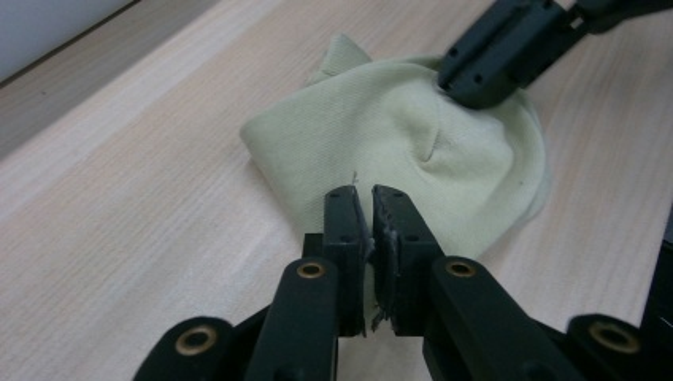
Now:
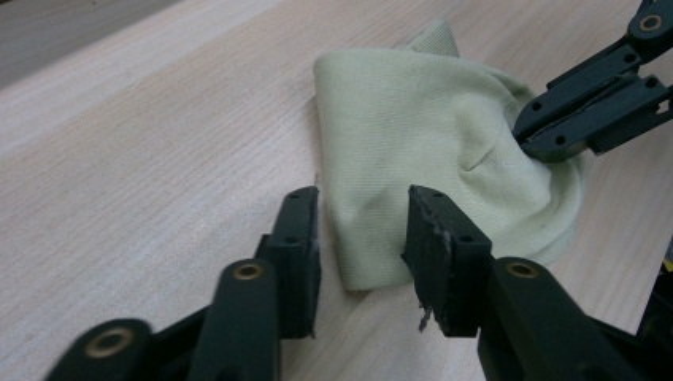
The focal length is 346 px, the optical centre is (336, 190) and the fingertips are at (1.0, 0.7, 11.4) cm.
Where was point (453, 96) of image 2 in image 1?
[381, 99]
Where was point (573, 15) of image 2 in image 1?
out of view
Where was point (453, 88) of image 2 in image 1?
[377, 92]
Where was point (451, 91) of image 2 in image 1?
[377, 96]
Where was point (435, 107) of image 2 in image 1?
[370, 118]
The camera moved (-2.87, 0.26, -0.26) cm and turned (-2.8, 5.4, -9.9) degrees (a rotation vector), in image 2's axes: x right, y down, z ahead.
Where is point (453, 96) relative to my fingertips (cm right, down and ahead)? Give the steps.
In image 1: (381, 99)
Lens distortion: small
Without the rotation = (381, 99) rotated by (2.8, -5.4, 9.9) degrees = (365, 88)
Disparity in x = 365 - 453 = -88 px
Pixels from centre = 365 - 336 = 29 px
Depth = (focal length × move right - pixels from centre × move ahead) / disparity = (346 × (-2.87) - 29 × (-0.26)) / (-88) = (-993.02 - (-7.54)) / (-88) = -985.48 / (-88) = 11.2 cm
Right of the camera = (x - centre x) × depth / focal length = (453 - 336) × 11.2 / 346 = 3.8 cm
Down from the camera = (y - centre y) × depth / focal length = (96 - 190) × 11.2 / 346 = -3.0 cm
Offset = (right, down, depth) - fingertips = (3.8, -3.0, 11.2) - (1.0, 0.7, 11.4) = (2.8, -3.7, -0.2) cm
Between the fingers? no
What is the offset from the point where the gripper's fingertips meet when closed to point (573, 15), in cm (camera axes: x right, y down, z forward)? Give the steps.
In image 1: out of view, so can't triangulate
Depth by eye ≈ 19.5 cm
Right of the camera ≈ 13.5 cm
Down from the camera ≈ -10.0 cm
Offset = (right, down, depth) - fingertips = (13.5, -10.0, 19.5) - (1.0, 0.7, 11.4) = (12.5, -10.7, 8.1) cm
Between the fingers? no
